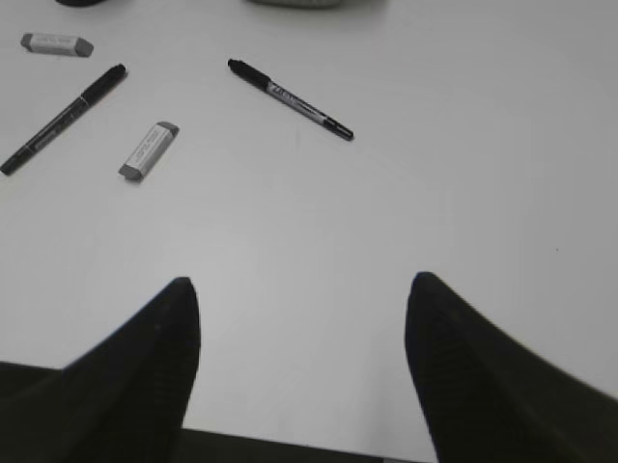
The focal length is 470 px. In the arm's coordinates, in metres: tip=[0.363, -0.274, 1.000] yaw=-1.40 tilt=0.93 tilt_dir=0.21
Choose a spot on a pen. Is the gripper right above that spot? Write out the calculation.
Pen: pixel (238, 68)
Where the gripper would land: (316, 412)
Error right in the image ~ -0.065 m
Error up in the image ~ 0.293 m
Image right, in the arm's axes = (cos(yaw), sin(yaw)) = (cos(-1.40), sin(-1.40)) = (0.170, -0.985)
Image up, in the arm's axes = (-sin(yaw), cos(yaw)) = (0.985, 0.170)
Move = error right * image right + error up * image up = -0.065 * (0.170, -0.985) + 0.293 * (0.985, 0.170) = (0.278, 0.114) m
Target = tip + move = (0.363, -0.274) + (0.278, 0.114) = (0.641, -0.160) m
Length of the move = sqrt(0.278**2 + 0.114**2) = 0.300 m
Lined up (within 0.02 m)? 0.300 >= 0.02, so no
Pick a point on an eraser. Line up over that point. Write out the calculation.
Eraser: pixel (52, 43)
Where the gripper would land: (316, 412)
Error right in the image ~ -0.240 m
Error up in the image ~ 0.323 m
Image right, in the arm's axes = (cos(yaw), sin(yaw)) = (cos(-1.40), sin(-1.40)) = (0.170, -0.985)
Image up, in the arm's axes = (-sin(yaw), cos(yaw)) = (0.985, 0.170)
Move = error right * image right + error up * image up = -0.240 * (0.170, -0.985) + 0.323 * (0.985, 0.170) = (0.277, 0.291) m
Target = tip + move = (0.363, -0.274) + (0.277, 0.291) = (0.640, 0.017) m
Length of the move = sqrt(0.277**2 + 0.291**2) = 0.402 m
Lined up before the move (within 0.02 m)? 0.402 >= 0.02, so no
